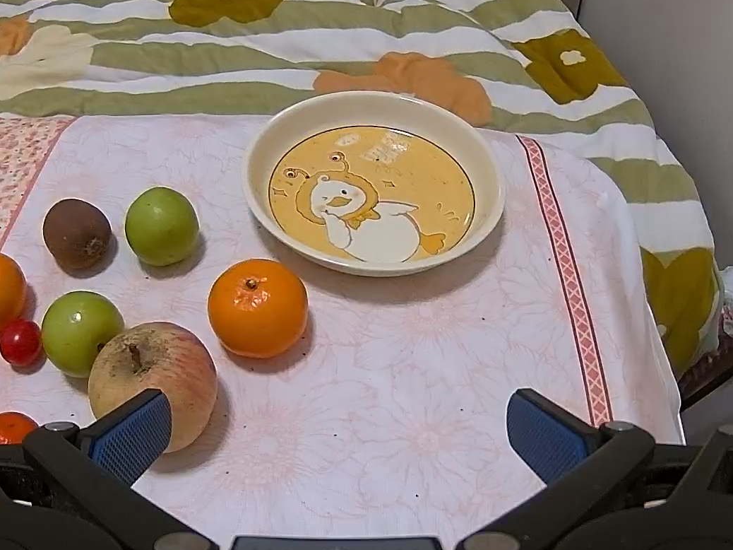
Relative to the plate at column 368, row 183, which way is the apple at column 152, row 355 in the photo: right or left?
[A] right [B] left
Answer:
B
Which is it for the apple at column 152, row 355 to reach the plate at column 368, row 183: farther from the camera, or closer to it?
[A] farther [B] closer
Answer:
A
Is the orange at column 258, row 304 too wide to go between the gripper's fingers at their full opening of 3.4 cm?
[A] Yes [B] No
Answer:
A
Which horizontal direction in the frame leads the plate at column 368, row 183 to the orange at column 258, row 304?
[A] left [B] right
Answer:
A
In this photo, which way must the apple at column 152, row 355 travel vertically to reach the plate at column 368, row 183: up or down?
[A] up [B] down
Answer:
A
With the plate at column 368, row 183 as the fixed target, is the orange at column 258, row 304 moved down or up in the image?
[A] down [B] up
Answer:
B
